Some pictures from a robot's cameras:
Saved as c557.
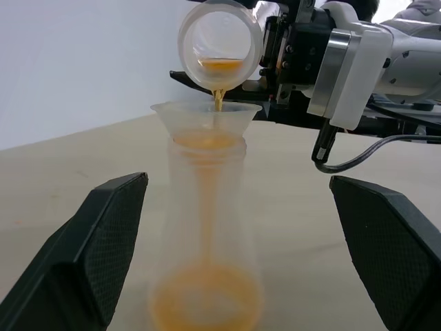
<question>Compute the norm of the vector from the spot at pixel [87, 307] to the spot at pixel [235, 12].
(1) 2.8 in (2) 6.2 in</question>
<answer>(2)</answer>
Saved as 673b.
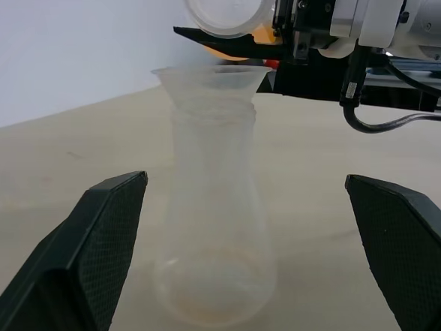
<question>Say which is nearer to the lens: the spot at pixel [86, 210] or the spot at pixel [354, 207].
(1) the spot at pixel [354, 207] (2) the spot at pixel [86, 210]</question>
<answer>(2)</answer>
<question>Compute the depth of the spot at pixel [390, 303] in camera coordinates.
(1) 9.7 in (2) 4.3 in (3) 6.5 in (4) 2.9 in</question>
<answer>(4)</answer>
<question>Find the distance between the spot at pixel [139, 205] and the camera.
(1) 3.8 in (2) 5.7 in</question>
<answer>(1)</answer>
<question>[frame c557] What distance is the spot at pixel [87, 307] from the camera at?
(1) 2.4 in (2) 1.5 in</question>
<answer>(1)</answer>
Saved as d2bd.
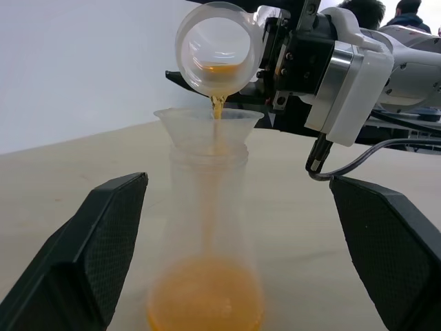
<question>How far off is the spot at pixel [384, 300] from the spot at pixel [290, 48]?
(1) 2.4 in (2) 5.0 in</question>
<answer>(2)</answer>
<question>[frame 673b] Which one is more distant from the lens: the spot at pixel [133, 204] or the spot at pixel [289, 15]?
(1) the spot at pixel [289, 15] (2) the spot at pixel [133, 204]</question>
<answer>(1)</answer>
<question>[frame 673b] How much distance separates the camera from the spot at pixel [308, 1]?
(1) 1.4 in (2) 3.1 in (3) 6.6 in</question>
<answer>(3)</answer>
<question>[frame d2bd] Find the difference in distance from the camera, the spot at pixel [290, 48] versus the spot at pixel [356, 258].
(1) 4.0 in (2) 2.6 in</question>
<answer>(2)</answer>
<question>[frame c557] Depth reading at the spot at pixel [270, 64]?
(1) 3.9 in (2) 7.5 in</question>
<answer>(2)</answer>
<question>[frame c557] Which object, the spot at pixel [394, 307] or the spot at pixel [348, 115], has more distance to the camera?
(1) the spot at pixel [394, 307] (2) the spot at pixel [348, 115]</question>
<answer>(2)</answer>
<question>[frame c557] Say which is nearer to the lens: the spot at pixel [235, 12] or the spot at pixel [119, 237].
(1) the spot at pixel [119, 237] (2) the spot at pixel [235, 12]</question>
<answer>(1)</answer>
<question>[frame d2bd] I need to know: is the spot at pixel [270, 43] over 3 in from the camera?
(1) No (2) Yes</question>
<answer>(2)</answer>
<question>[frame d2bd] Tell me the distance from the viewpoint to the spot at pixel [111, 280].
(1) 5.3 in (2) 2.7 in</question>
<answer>(2)</answer>
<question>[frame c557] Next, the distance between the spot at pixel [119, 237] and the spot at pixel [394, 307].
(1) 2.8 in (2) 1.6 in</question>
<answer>(1)</answer>
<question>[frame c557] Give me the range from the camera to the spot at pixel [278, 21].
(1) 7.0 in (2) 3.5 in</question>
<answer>(1)</answer>
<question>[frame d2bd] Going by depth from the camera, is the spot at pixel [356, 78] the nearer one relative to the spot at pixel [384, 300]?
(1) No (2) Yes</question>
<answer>(1)</answer>
